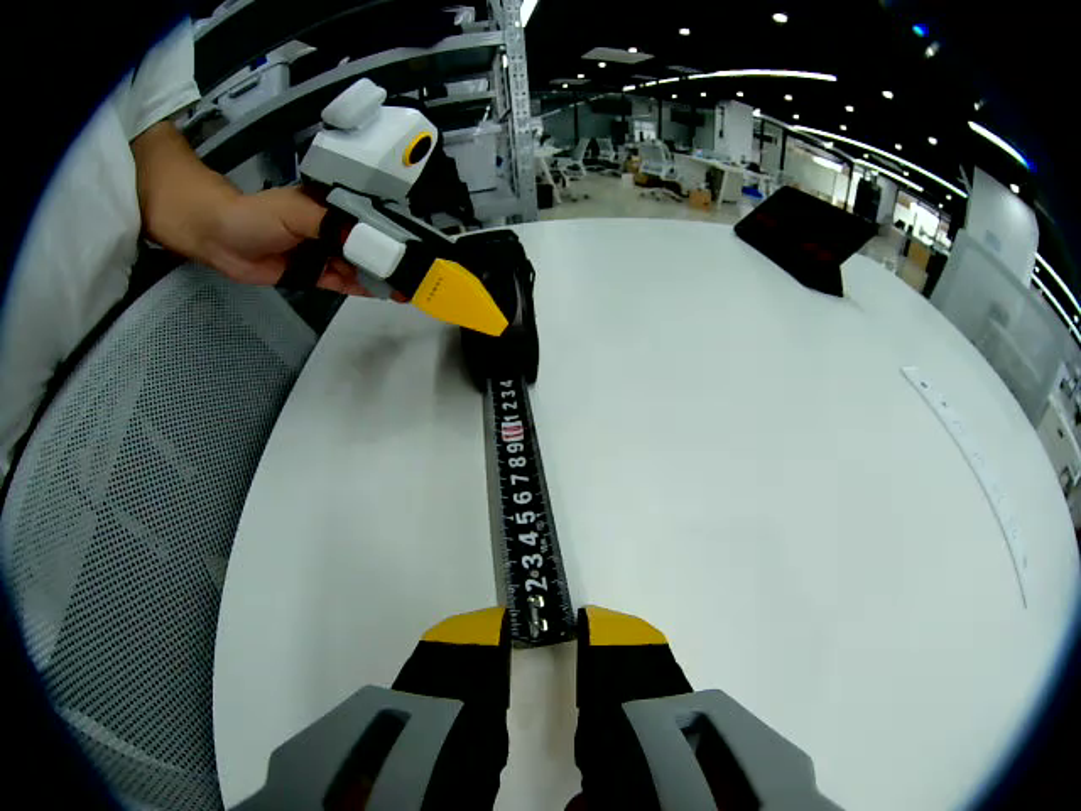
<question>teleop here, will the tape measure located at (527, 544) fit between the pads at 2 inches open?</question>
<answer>Yes</answer>
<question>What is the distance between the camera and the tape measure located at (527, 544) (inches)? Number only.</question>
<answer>5</answer>
